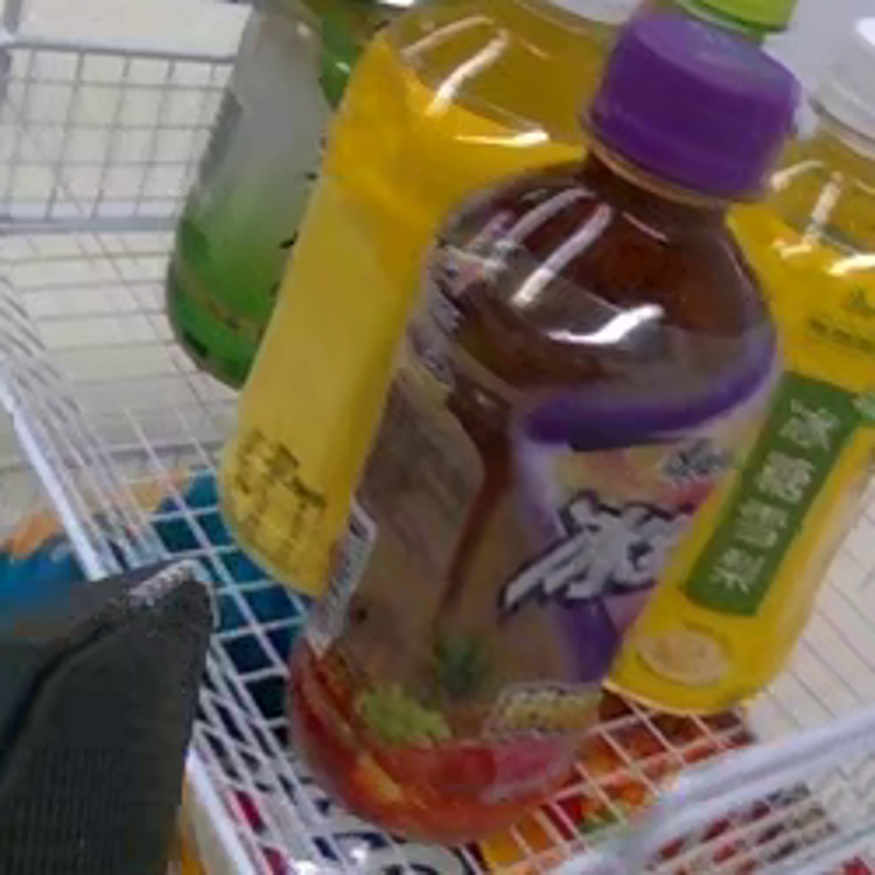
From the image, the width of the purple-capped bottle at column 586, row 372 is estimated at 0.059 m.
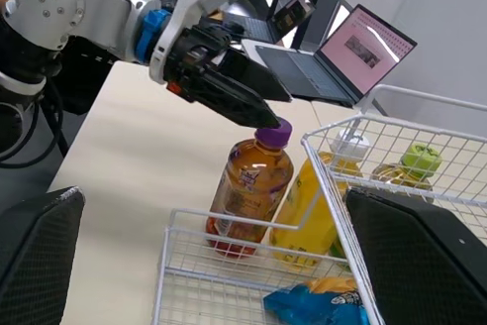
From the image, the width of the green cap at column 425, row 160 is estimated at 0.029 m.
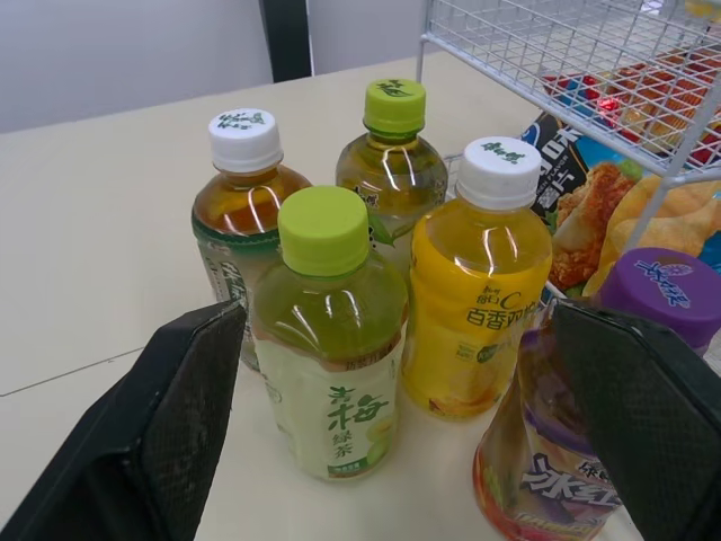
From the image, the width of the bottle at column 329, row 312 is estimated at 0.058 m.
